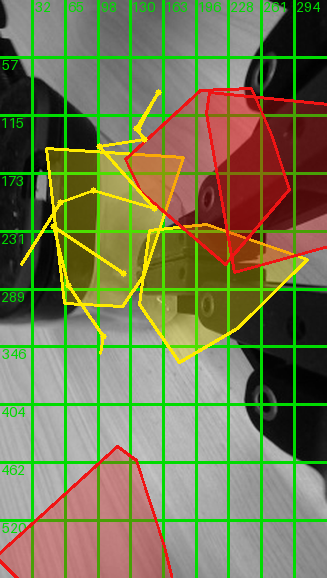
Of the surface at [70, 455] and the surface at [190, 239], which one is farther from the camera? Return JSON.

{"result": "surface at [70, 455]"}

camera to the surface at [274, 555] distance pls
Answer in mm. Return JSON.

{"result_mm": 114}

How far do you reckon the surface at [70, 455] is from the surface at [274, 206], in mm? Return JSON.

{"result_mm": 180}

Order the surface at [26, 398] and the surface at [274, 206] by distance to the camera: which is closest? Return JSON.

{"result": "surface at [274, 206]"}

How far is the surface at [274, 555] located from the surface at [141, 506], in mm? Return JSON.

{"result_mm": 64}

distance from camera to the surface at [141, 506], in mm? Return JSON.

{"result_mm": 147}

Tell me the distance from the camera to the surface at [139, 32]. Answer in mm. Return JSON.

{"result_mm": 194}

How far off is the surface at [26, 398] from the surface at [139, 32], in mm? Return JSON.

{"result_mm": 258}

